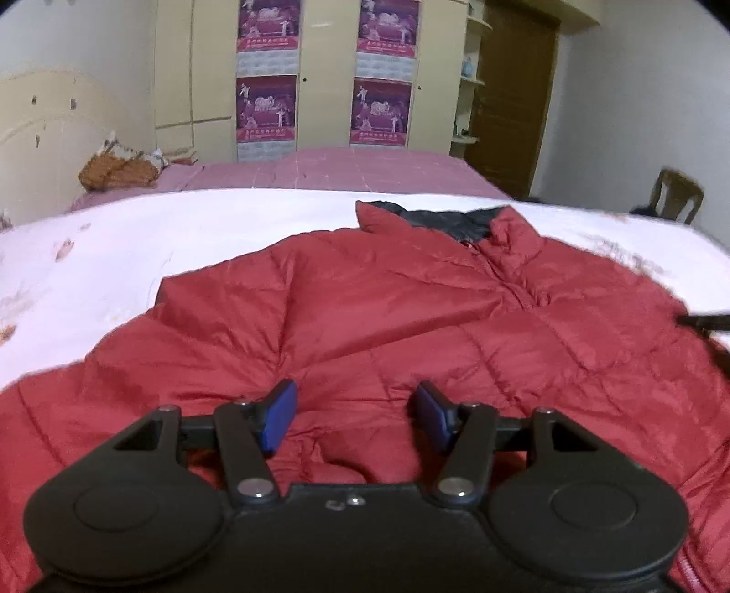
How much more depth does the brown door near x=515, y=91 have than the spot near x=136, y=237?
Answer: 2.03 meters
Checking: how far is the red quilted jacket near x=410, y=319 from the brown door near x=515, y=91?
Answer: 3.16 meters
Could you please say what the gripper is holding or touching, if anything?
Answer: Nothing clearly gripped; it's over the garment.
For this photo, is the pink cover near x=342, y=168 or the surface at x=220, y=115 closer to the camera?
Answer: the pink cover near x=342, y=168
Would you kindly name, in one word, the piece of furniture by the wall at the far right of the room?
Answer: Chair
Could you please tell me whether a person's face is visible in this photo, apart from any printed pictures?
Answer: No, it isn't.
